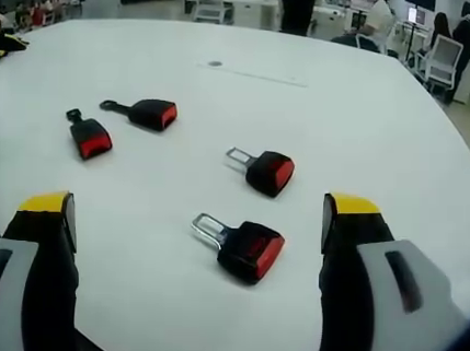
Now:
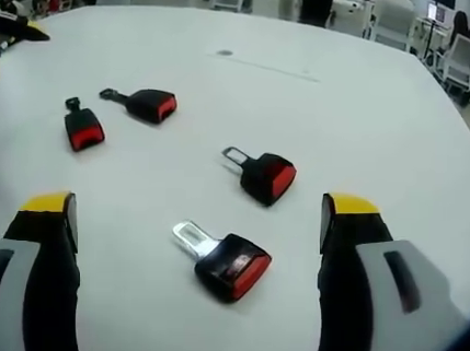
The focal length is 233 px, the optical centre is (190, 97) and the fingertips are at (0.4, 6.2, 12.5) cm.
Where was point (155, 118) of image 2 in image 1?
[158, 126]
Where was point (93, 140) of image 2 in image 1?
[101, 148]
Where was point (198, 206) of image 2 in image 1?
[208, 201]
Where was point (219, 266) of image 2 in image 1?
[241, 249]
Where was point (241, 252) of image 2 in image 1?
[259, 235]
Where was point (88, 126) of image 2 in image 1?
[96, 135]
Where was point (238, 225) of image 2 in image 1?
[249, 214]
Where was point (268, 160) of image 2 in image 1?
[269, 157]
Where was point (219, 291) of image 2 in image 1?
[241, 273]
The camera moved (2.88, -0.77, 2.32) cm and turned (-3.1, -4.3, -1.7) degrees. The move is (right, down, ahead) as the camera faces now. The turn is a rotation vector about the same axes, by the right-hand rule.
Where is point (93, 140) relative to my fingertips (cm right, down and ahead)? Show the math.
Match in image 1: (101, 148)
Lens distortion: small
With the camera's turn undone = (101, 148) rotated by (3.1, 4.3, 1.7) degrees = (120, 132)
Disparity in x = 120 − 93 = 27 px
Pixels from centre = 120 − 190 = -70 px
Depth = (focal length × move right − pixels from centre × move ahead) / disparity = (233 × 2.88 − (-70) × 2.32) / 27 = (671.04 − (-162.4)) / 27 = 833.44 / 27 = 30.9 cm
Right of the camera ≈ -13.9 cm
Down from the camera ≈ 6.2 cm
From the fingertips = (right, down, depth) − fingertips = (-13.9, 6.2, 30.9) − (0.4, 6.2, 12.5) = (-14.3, 0.0, 18.4) cm
Is that point where the fingertips would close? no
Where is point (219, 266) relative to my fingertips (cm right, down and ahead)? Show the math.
Match in image 1: (241, 249)
Lens distortion: too large to triangulate
Estimated depth ≈ 14.4 cm
Right of the camera ≈ 2.3 cm
Down from the camera ≈ 13.1 cm
From the fingertips = (right, down, depth) − fingertips = (2.3, 13.1, 14.4) − (0.4, 6.2, 12.5) = (1.9, 6.9, 1.9) cm
Is that point where the fingertips would close? no
